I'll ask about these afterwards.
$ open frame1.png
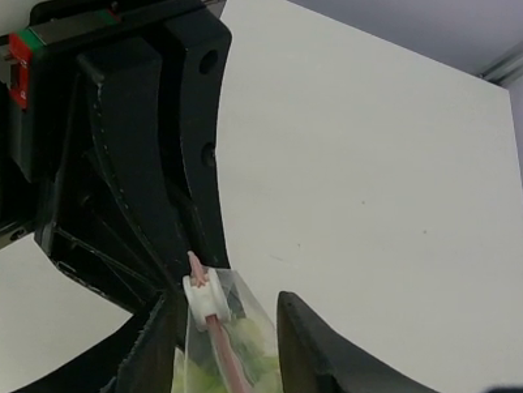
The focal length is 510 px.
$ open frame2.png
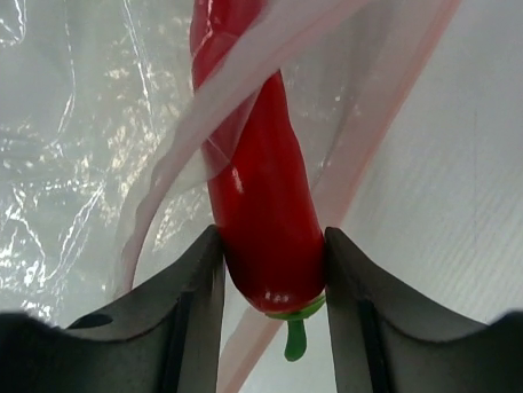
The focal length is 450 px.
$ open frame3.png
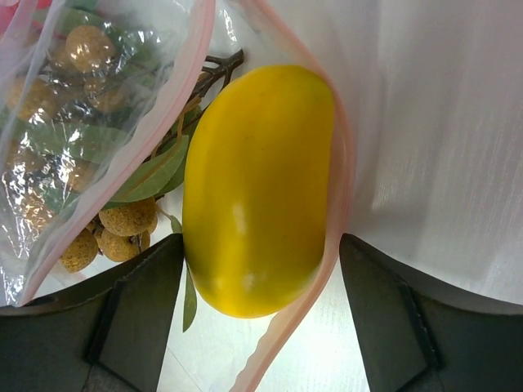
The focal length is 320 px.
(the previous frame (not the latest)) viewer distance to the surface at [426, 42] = 0.163 m
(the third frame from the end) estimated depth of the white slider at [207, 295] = 0.171 m
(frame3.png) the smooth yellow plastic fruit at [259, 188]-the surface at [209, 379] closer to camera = the smooth yellow plastic fruit at [259, 188]
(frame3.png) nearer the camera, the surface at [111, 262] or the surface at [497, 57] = the surface at [497, 57]
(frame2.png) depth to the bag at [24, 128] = 0.192 m
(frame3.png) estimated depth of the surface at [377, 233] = 0.145 m
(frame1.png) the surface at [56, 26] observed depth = 0.129 m
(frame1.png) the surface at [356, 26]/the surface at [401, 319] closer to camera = the surface at [401, 319]
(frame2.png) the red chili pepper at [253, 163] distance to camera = 0.129 m
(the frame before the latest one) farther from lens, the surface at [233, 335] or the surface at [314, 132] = the surface at [233, 335]
